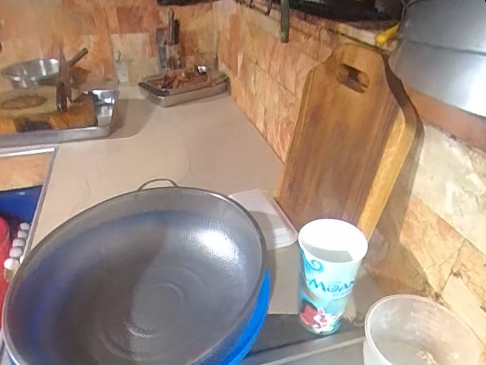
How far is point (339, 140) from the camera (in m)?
0.585
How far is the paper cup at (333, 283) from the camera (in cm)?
52.8
